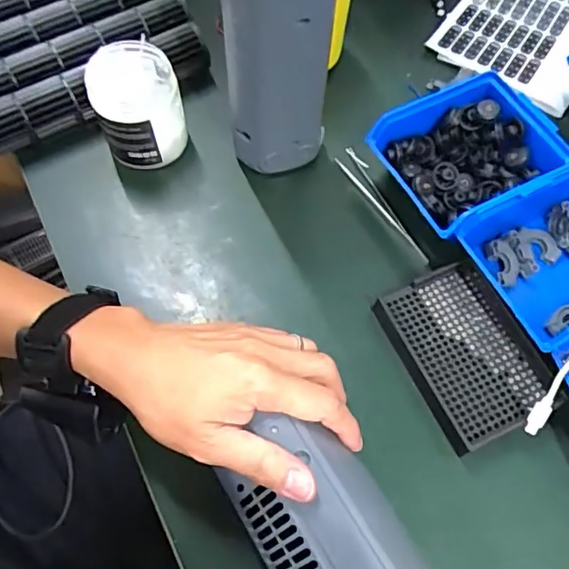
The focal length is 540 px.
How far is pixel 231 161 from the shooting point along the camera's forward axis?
1.731 ft

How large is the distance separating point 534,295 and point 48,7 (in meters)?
0.53

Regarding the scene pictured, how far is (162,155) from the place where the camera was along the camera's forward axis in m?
0.50

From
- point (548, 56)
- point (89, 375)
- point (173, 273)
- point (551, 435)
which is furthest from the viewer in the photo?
point (548, 56)

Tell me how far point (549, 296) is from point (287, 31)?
32.8 centimetres

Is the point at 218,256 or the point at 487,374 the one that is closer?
the point at 487,374

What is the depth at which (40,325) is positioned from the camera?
329 mm

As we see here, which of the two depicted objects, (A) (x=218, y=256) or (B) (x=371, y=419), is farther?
(A) (x=218, y=256)

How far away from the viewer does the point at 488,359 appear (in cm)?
41.9

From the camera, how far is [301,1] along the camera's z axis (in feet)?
1.53

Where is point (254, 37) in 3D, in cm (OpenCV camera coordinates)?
(-2.8, -23.5, 52.5)

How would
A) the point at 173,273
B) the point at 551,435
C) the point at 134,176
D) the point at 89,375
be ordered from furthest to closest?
the point at 134,176 → the point at 173,273 → the point at 551,435 → the point at 89,375

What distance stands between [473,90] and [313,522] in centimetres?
39.3

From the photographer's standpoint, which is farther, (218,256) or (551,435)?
(218,256)

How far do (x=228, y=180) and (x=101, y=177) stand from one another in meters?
0.12

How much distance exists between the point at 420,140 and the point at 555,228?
0.469 feet

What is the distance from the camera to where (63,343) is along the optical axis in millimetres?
326

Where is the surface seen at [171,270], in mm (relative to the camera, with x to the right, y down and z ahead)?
(-97, -12, 465)

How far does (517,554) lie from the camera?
0.37 metres

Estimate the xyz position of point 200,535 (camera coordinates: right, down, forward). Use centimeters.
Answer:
(-5.9, 17.7, 37.0)

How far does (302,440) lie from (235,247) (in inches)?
8.35

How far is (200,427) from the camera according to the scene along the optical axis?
30.8 centimetres

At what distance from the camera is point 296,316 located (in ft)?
1.49
